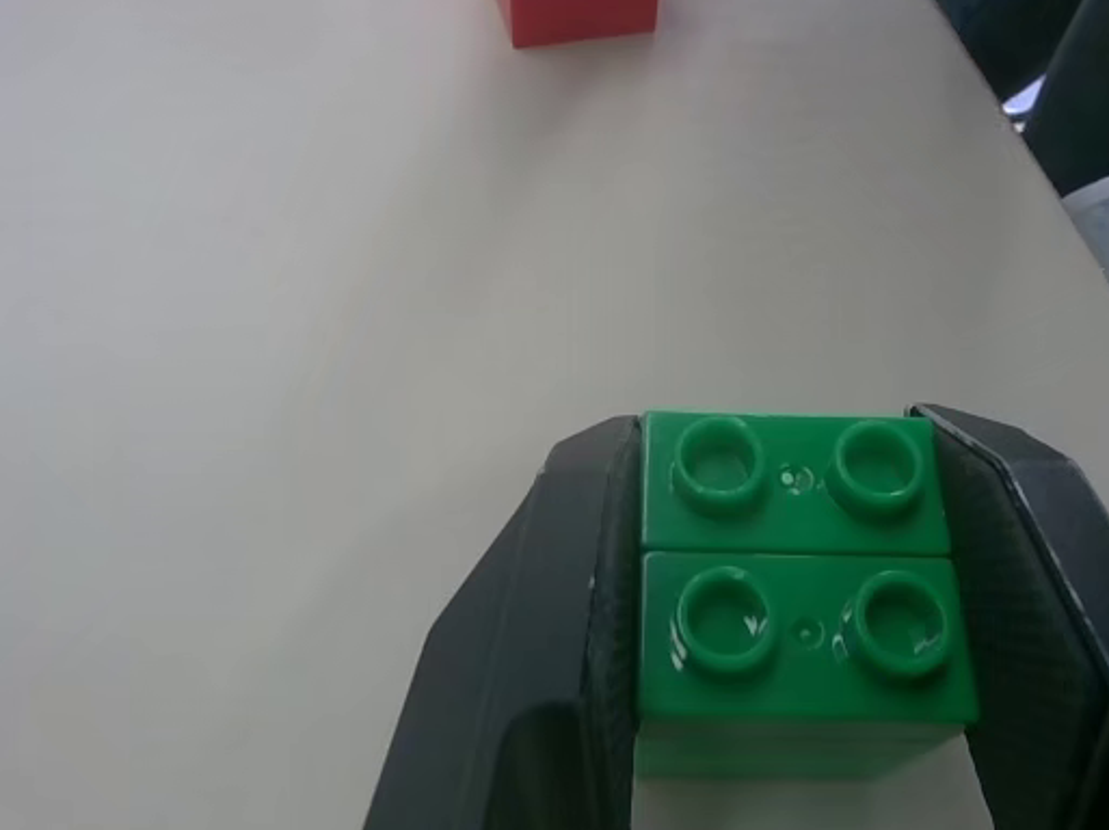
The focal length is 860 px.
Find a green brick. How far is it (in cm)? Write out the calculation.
Location: (738, 483)
Endpoints: (645, 480), (939, 488)
Span in the image = sqrt((939 - 645)^2 + (488 - 480)^2) = 294 px
Real span: about 3.1 cm
Distance from the camera = focal length * real span / span in the image = 860 * 3.1 / 294 = 9.1 cm
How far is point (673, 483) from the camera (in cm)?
8.9
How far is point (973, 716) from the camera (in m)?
0.076
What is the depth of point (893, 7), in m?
0.191
